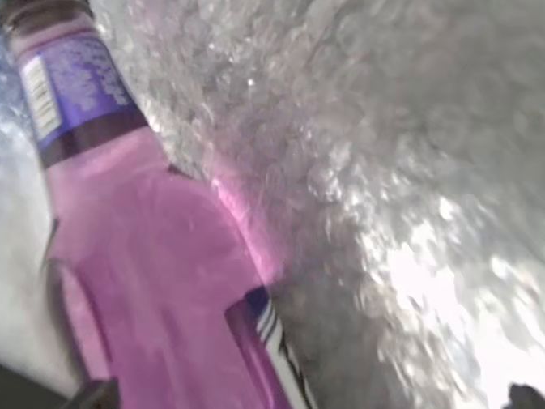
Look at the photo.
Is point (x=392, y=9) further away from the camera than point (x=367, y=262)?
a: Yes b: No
b
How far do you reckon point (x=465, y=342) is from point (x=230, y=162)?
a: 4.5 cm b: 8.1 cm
b
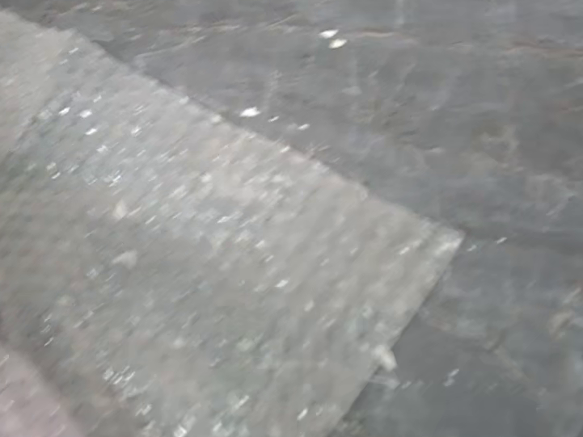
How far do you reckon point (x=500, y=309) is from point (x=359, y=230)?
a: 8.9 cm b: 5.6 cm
b
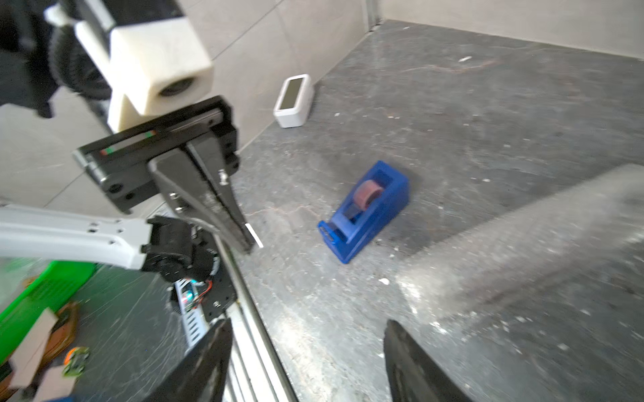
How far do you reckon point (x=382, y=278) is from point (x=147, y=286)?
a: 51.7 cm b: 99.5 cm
a
